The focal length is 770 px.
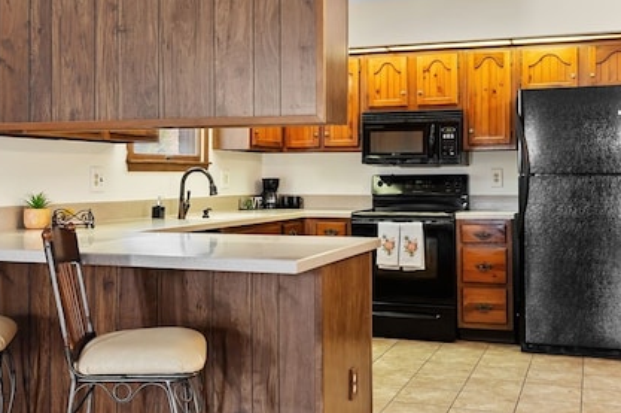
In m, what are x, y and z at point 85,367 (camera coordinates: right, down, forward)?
(-0.68, 0.49, 2.35)

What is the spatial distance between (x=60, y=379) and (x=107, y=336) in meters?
0.56

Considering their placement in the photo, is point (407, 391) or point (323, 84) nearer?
point (323, 84)

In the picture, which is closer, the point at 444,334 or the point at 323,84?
the point at 323,84

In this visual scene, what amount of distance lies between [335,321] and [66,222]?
1.63 m

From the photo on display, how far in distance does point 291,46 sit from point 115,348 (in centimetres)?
117

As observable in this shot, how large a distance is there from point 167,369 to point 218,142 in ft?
10.8

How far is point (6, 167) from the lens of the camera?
360cm

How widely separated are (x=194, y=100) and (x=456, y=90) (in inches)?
117

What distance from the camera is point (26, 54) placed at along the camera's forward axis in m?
3.07

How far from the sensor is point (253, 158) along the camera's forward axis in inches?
243

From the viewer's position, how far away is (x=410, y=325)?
5.30 m

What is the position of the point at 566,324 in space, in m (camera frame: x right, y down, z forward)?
(1.60, 0.73, 4.84)

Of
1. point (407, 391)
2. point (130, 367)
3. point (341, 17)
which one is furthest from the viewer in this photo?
point (407, 391)

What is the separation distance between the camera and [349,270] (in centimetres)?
287

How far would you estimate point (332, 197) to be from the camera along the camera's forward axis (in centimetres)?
612

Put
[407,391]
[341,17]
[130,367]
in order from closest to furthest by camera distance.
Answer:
[130,367]
[341,17]
[407,391]

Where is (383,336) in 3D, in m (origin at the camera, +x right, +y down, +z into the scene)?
(0.51, 0.90, 5.37)

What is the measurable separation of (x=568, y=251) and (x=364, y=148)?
1.62m

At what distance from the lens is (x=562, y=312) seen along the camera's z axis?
4.85 metres

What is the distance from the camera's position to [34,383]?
2987 millimetres

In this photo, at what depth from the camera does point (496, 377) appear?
4.36m

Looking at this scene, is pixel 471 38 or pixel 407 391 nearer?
pixel 407 391
